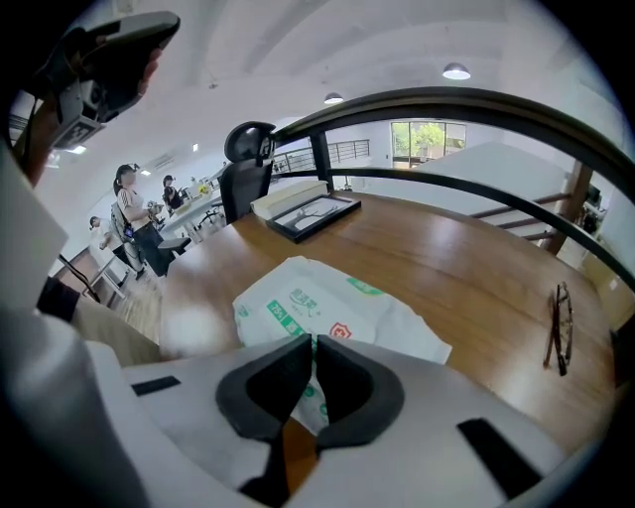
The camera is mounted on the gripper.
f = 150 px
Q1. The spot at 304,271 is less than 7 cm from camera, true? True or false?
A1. False

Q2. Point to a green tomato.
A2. I can't see the green tomato here.

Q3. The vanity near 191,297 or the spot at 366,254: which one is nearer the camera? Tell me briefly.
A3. I can't find the vanity in this picture.

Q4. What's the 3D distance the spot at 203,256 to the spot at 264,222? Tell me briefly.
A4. Best guess: 18.8 cm.

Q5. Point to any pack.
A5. 341,304

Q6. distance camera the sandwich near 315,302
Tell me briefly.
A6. I can't find the sandwich in this picture.

